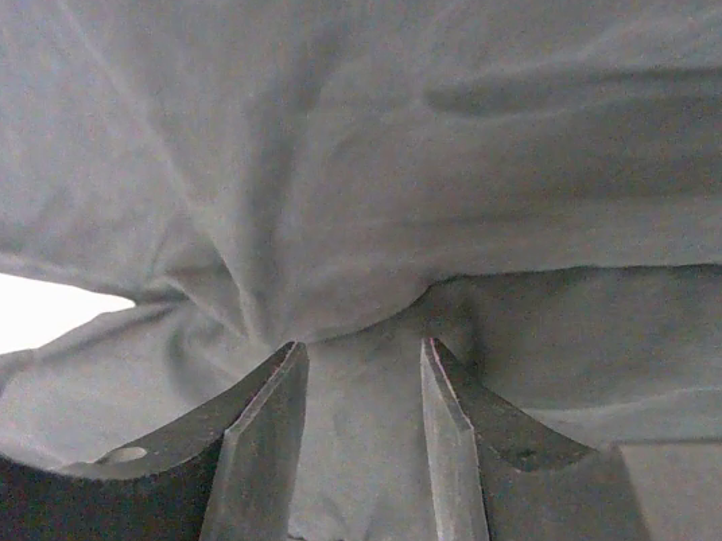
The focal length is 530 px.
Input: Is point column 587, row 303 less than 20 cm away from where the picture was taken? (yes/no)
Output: yes
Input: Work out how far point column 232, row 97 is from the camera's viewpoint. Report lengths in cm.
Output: 18.0 cm
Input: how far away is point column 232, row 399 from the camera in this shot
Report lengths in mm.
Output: 100 mm
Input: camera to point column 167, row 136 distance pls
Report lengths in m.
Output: 0.198 m
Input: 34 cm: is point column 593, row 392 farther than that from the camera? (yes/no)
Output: no
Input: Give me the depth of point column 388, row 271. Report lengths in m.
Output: 0.177 m
